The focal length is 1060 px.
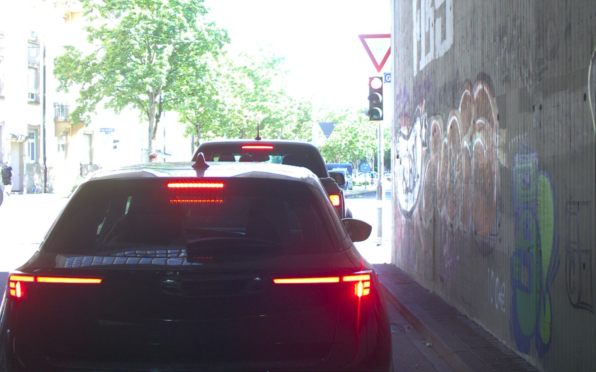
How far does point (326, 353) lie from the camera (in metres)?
4.33

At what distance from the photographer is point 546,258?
289 inches

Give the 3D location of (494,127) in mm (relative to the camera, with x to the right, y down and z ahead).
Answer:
(1696, -469, 9106)

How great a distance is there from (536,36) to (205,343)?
4.27 meters

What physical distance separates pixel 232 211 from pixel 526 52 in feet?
12.6

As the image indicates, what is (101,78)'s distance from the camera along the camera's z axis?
55.4m

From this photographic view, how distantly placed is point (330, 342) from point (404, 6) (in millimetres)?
11632

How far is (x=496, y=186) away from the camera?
9047mm

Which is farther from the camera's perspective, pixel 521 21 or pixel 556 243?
pixel 521 21

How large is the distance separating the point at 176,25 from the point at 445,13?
43.1 metres

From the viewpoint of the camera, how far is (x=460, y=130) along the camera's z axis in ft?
35.5

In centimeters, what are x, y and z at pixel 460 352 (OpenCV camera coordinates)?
(132, 136, 854)

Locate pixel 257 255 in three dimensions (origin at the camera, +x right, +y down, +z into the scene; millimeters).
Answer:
(-162, 304, 4434)

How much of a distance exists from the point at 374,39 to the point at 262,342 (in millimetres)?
15809

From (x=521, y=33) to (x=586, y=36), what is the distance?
1657 millimetres

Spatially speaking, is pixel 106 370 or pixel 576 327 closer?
pixel 106 370

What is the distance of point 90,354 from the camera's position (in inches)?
169

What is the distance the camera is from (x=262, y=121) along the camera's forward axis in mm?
79061

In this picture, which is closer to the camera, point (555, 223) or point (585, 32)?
point (585, 32)

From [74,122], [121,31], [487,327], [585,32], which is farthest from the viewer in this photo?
[74,122]

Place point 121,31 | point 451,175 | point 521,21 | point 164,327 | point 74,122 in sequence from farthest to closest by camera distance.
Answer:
point 74,122 → point 121,31 → point 451,175 → point 521,21 → point 164,327

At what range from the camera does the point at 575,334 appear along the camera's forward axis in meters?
6.63

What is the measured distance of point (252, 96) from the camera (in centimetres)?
7638
